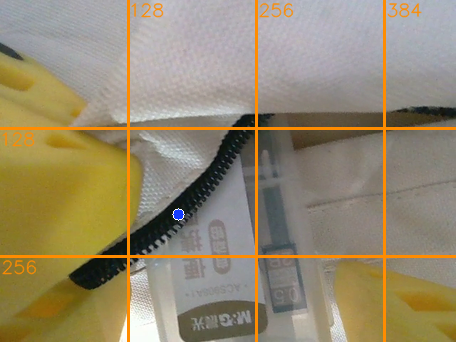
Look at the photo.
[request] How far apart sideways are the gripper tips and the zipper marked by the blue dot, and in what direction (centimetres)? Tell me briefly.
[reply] Something like 1.5 cm left.
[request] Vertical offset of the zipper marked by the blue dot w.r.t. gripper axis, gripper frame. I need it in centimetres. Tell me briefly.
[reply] 3.0 cm up relative to the gripper axis.
